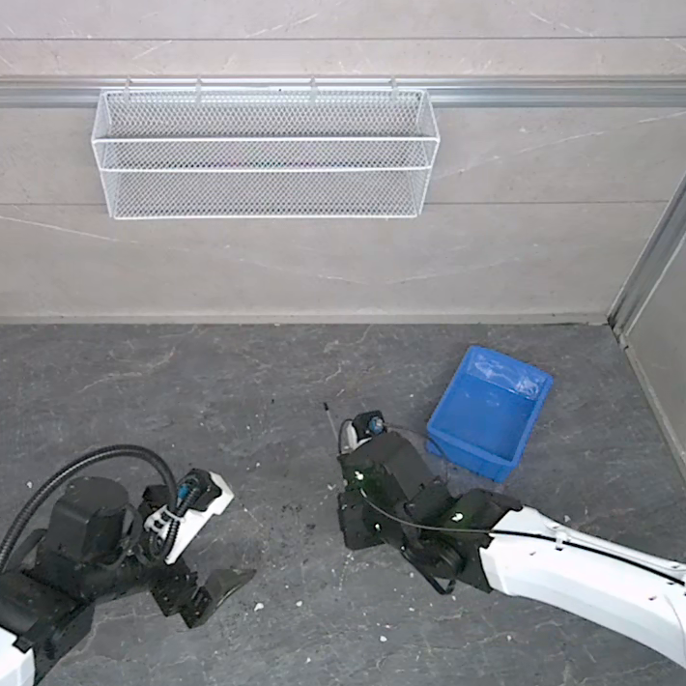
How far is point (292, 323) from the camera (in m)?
1.241
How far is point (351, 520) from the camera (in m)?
0.783
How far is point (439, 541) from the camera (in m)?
0.629
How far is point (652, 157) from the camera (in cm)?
103.4
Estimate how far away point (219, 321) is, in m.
1.257
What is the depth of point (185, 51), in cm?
90.9
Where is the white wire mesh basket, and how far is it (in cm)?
(150, 165), 90.1 cm
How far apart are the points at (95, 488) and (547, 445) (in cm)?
74.2
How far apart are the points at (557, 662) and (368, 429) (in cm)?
39.2
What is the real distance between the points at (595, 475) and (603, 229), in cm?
39.6
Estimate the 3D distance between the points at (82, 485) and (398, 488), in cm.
29.0
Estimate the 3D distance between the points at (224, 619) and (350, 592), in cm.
16.8
